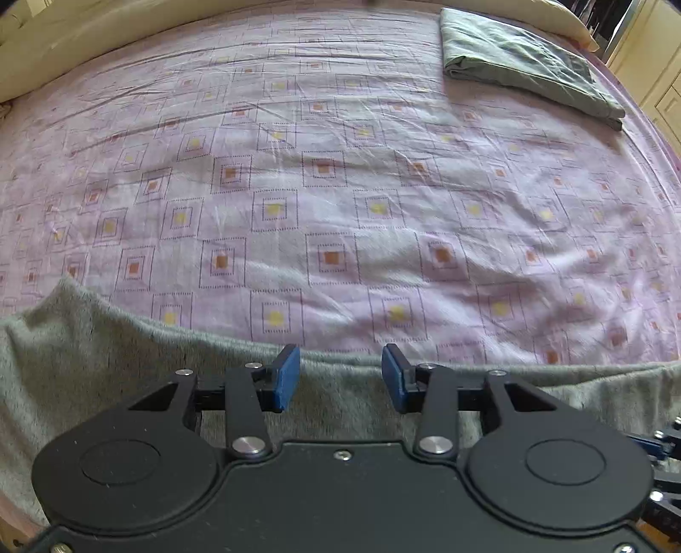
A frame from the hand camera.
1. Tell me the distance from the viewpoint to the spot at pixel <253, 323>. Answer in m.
0.212 metres
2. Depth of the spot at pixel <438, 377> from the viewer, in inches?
3.7 inches
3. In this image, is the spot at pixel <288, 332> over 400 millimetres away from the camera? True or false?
False
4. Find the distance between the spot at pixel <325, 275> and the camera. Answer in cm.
22.6 centimetres
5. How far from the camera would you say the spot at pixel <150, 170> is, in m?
0.262 metres
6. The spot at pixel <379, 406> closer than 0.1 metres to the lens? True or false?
False
